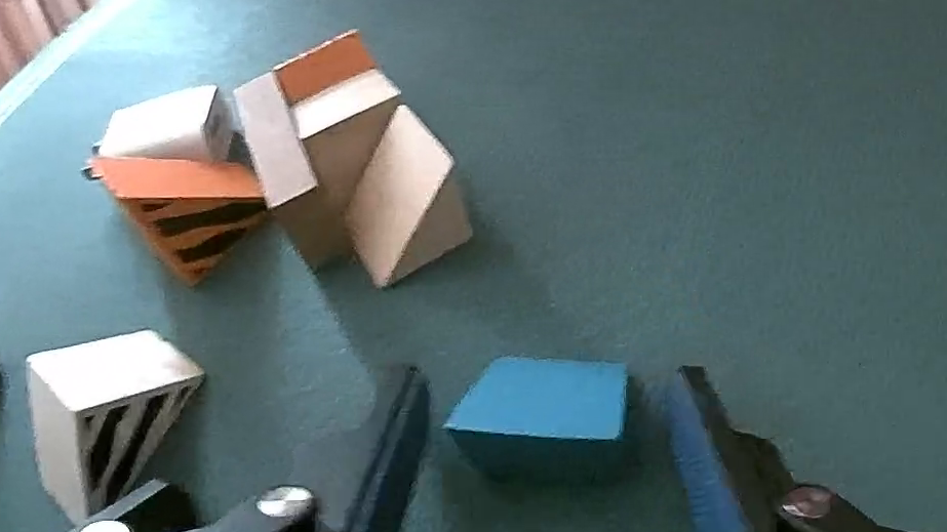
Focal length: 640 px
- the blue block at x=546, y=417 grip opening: 3.4 cm
